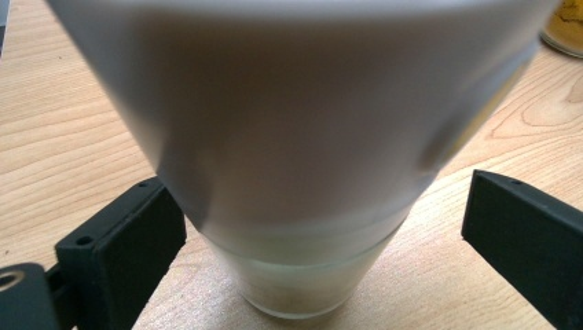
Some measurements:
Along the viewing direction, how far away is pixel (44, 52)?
Approx. 0.251 metres.
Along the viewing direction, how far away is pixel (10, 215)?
Approx. 0.161 metres.
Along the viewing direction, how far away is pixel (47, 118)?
Approx. 0.205 metres.
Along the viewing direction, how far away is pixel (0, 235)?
Approx. 0.154 metres.
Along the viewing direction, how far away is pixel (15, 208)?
Approx. 0.164 metres.
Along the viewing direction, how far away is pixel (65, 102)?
Approx. 0.216 metres.
